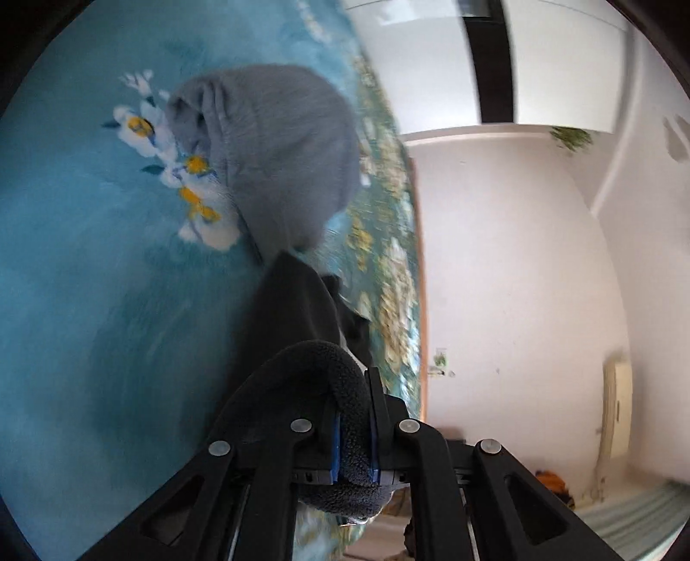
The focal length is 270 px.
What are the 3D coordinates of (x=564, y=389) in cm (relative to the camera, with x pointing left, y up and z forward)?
(-180.2, -73.1, 157.7)

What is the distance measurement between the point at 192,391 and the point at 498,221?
2742mm

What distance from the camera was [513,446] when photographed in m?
1.64

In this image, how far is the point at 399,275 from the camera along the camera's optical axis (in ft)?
2.60

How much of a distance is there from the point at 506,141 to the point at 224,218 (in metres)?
3.61

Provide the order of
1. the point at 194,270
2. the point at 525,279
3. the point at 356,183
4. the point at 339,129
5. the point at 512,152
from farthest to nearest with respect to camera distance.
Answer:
the point at 512,152 > the point at 525,279 > the point at 356,183 > the point at 339,129 > the point at 194,270

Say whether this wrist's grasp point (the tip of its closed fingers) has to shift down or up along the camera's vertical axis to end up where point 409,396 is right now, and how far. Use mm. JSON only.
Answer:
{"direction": "down", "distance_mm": 278}

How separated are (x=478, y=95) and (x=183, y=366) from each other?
6.385 feet

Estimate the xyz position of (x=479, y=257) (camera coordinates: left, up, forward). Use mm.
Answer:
(-1207, 408, 2211)

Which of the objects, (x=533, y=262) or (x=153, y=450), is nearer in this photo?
(x=153, y=450)

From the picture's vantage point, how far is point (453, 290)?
7.303ft

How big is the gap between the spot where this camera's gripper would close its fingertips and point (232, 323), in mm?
126

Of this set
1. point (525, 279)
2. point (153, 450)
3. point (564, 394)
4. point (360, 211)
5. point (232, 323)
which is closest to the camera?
point (153, 450)

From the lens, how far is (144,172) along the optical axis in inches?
5.04

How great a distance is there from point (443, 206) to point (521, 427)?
7.423 ft

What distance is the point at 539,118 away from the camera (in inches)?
46.29

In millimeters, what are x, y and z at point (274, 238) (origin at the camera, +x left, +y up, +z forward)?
(65, 56, 224)

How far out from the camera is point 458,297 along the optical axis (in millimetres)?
2187

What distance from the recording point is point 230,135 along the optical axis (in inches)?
5.74

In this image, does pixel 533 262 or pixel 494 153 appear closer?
pixel 533 262

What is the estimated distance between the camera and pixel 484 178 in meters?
2.42

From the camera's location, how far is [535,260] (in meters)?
1.96

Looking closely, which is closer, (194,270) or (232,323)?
(194,270)

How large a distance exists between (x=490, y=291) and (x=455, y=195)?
113.5cm

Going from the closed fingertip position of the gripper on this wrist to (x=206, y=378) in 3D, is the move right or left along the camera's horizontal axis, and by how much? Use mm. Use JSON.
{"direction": "left", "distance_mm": 107}

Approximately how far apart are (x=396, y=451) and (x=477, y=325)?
7.413ft

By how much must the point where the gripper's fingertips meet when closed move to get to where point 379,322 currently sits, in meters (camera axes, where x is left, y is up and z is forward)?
(-0.068, -0.010, 0.446)
